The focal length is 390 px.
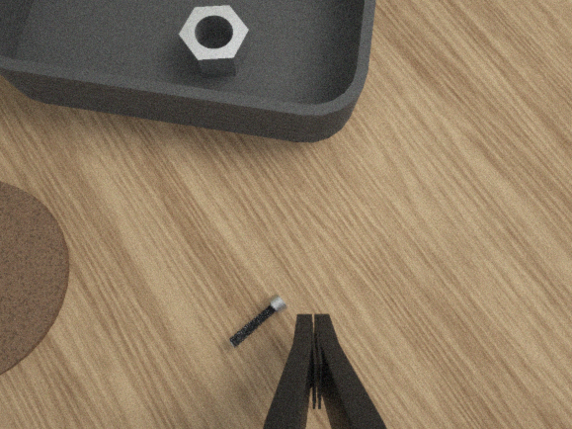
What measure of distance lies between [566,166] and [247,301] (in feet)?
0.631

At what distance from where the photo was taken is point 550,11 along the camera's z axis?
243 mm

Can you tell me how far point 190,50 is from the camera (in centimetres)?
20.5

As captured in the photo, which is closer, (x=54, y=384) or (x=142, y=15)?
(x=54, y=384)

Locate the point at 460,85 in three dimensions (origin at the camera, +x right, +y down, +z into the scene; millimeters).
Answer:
(102, -75, 229)

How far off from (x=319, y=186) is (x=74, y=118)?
0.140 meters

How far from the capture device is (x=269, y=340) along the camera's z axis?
19.2cm

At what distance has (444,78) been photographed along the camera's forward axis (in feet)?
0.752

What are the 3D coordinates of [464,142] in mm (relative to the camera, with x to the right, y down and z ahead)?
(101, -40, 221)

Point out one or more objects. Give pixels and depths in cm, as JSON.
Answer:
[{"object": "bolt", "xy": [258, 320], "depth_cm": 18.7}, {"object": "nut", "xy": [210, 28], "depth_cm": 21.8}, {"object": "tray", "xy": [150, 47], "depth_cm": 22.2}]

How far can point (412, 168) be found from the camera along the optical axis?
8.49 inches

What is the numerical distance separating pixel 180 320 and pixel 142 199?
2.61 inches

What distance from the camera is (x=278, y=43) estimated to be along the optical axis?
0.226m

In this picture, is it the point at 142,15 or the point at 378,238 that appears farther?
the point at 142,15

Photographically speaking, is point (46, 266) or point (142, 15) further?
point (142, 15)

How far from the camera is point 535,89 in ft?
0.756

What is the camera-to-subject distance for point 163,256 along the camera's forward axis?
19.8 cm

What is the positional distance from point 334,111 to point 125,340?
15.0cm
